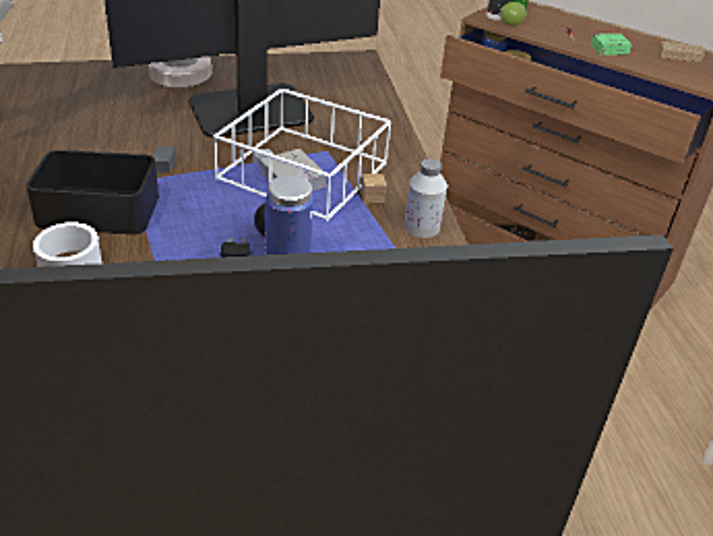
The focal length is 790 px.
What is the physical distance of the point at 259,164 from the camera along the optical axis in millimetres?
1371

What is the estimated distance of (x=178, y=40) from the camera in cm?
138.1

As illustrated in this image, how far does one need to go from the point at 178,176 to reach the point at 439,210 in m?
0.450

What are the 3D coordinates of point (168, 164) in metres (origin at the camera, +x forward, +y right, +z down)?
(1.329, -0.325, -0.179)

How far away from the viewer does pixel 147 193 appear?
120.1 cm

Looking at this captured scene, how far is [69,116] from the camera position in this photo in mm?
1474

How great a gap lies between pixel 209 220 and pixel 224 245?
93 mm

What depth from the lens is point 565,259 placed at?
2.341 ft

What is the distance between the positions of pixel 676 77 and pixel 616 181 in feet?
1.059

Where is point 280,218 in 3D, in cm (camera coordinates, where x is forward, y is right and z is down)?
(108.8, -10.7, -7.0)

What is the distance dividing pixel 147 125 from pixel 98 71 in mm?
275

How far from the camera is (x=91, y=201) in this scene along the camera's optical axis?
115.9 centimetres

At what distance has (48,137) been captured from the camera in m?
1.410

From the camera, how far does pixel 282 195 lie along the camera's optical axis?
3.520 ft

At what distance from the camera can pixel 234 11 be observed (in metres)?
1.389

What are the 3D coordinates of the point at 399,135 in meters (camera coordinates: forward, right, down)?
(1.489, 0.079, -0.249)

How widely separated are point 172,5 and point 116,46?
0.405 feet
